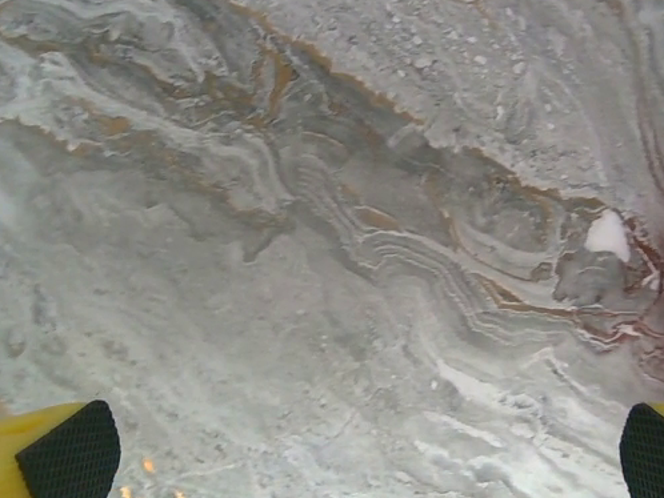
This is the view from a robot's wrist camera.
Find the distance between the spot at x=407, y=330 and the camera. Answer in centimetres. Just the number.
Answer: 16.9
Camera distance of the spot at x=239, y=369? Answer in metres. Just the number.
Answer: 0.154
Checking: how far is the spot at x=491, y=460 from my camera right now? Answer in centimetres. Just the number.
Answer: 17.6
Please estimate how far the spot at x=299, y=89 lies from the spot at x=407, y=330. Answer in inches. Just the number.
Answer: 3.3
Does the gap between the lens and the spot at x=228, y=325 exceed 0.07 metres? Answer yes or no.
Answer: Yes
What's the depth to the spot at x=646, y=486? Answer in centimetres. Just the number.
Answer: 8.4
